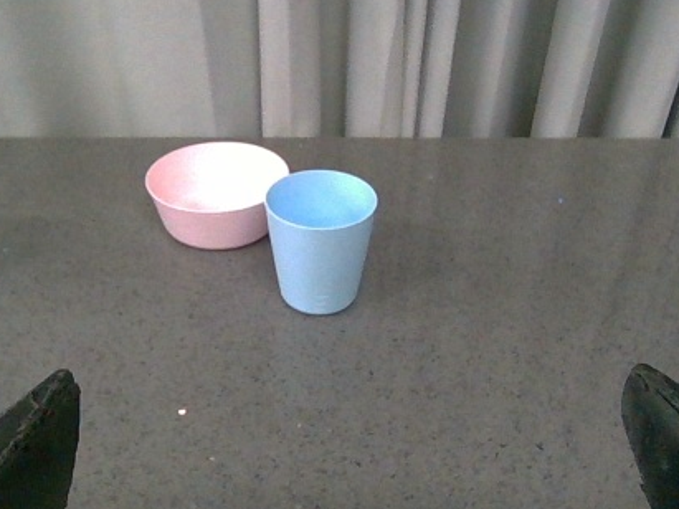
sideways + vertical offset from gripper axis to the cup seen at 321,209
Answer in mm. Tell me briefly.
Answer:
You'd move 10 mm right and 155 mm down.
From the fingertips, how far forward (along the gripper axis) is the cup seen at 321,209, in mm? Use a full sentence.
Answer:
Along the tool axis, the cup seen at 321,209 sits beyond the tool tip by 355 mm.
